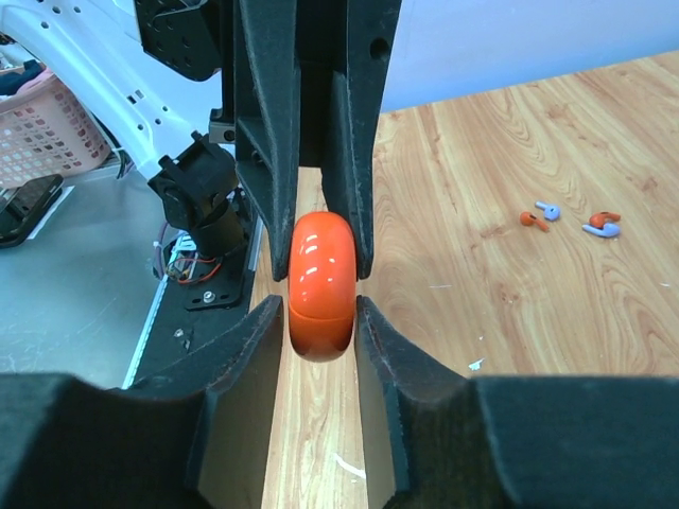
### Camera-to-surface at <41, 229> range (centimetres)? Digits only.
69.1

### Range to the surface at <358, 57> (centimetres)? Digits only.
14.2

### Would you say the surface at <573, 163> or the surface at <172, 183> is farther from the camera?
surface at <573, 163>

